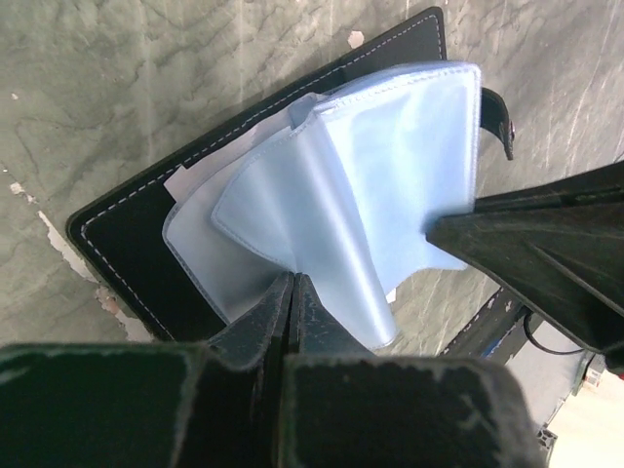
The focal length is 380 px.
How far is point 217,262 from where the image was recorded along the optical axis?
0.128 meters

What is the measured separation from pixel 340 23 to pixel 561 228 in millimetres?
105

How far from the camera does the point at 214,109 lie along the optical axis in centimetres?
11.5

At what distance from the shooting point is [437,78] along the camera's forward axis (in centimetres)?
12.1

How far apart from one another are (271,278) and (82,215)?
2.52 inches

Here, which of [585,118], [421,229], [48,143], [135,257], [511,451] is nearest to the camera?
[511,451]

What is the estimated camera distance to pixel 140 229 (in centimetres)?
11.1

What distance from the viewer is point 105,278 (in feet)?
0.360

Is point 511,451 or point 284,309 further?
point 284,309

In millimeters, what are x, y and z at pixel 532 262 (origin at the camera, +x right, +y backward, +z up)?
(87, -148, -10)

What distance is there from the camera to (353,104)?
0.120m

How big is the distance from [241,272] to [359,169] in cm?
5.5

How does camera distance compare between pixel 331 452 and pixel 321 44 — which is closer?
pixel 331 452

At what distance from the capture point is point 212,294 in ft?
0.431

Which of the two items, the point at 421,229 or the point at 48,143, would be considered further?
the point at 421,229

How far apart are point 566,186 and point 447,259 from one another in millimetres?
57

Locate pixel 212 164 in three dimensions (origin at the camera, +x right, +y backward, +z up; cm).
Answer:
(-3.0, -11.7, 2.2)

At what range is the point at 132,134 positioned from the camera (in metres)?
0.103

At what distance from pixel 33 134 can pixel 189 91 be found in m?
0.040

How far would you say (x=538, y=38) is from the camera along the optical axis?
22.0 cm

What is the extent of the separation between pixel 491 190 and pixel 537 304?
4.33 inches

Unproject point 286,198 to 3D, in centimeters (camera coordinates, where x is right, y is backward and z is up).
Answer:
(-0.8, -12.7, 1.3)

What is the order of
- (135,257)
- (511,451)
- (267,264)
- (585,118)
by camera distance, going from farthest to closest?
(585,118)
(267,264)
(135,257)
(511,451)
